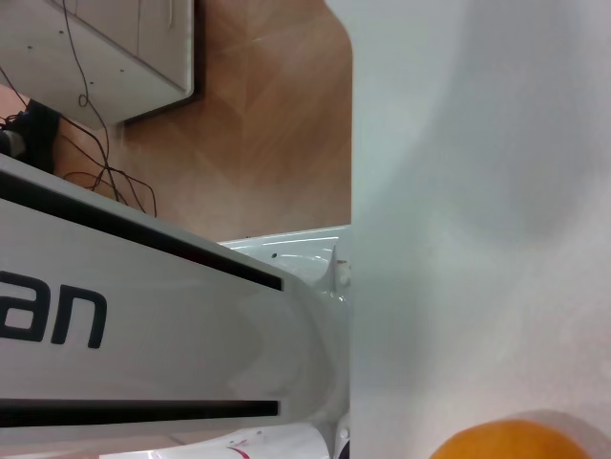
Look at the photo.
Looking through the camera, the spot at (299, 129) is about 1.25 m away.
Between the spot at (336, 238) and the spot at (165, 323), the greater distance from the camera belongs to the spot at (336, 238).
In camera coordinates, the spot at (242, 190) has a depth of 1.30 m.
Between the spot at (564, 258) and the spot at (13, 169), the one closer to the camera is the spot at (564, 258).
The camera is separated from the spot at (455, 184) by 0.31 m.
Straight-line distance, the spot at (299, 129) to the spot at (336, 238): 0.47 m.
